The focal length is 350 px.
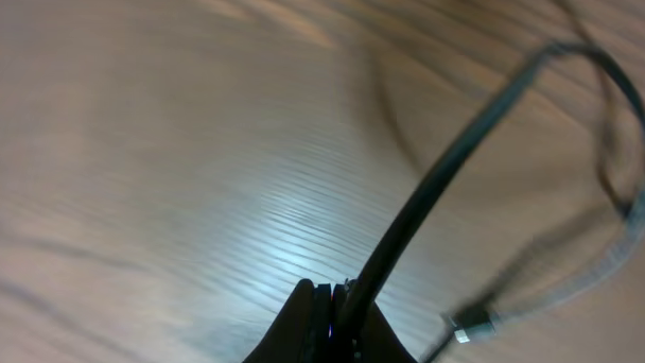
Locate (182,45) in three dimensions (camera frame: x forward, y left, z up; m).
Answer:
(0.221, 0.089, 0.087)

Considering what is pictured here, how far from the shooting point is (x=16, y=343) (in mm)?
262

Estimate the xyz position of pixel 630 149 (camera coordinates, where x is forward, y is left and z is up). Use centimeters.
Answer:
(20.2, -18.7, 2.0)

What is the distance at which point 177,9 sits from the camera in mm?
218

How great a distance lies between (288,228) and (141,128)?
118 millimetres

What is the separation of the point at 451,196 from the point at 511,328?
0.098 m

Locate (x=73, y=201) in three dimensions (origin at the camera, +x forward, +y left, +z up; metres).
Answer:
(0.243, 0.173, -0.014)

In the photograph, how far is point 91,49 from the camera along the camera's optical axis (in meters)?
0.227

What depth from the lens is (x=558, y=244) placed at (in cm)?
21.4

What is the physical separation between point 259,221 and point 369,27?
0.142m

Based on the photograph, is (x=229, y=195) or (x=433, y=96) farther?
(x=229, y=195)

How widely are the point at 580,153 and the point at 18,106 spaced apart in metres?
0.368

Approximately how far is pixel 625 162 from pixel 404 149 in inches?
5.28

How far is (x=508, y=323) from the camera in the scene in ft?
0.733

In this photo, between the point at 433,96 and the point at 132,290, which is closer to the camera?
the point at 433,96

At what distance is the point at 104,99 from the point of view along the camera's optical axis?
0.231 meters

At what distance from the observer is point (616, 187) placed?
0.675 ft

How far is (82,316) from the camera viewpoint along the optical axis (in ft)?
0.834

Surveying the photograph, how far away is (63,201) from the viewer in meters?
0.243

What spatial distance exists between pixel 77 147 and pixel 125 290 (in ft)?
0.344

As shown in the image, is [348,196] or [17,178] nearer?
[348,196]
